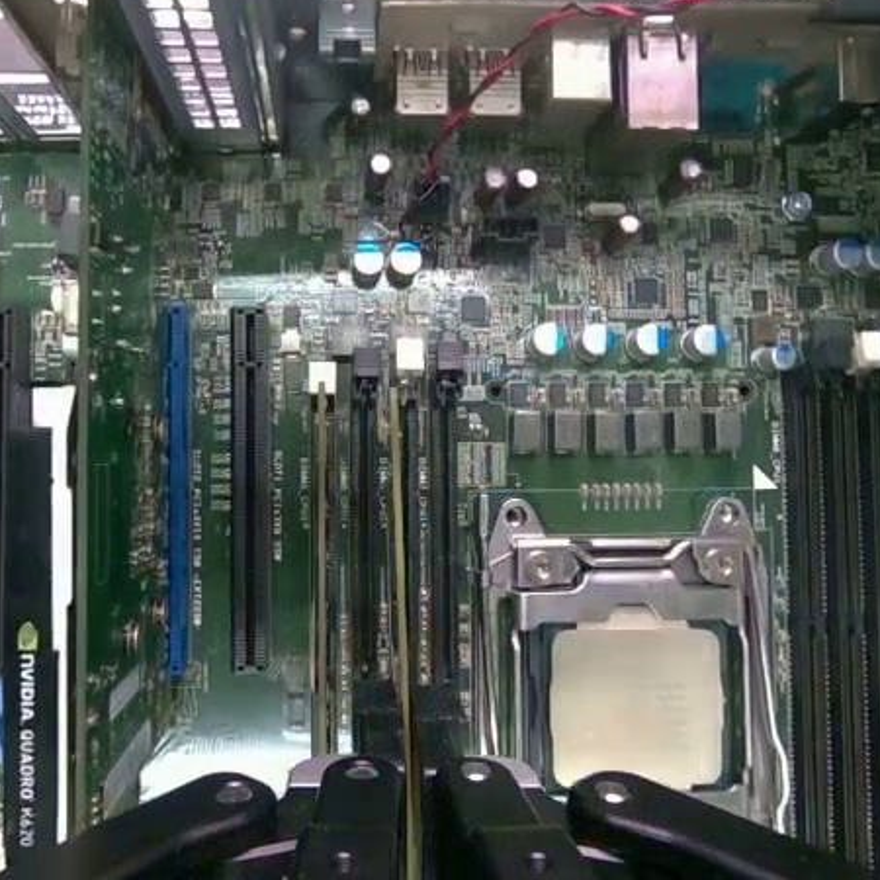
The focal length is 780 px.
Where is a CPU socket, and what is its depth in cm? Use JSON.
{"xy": [638, 693], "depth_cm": 19.2}
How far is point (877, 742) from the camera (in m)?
0.20
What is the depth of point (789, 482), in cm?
20.2
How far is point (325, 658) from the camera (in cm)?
19.5
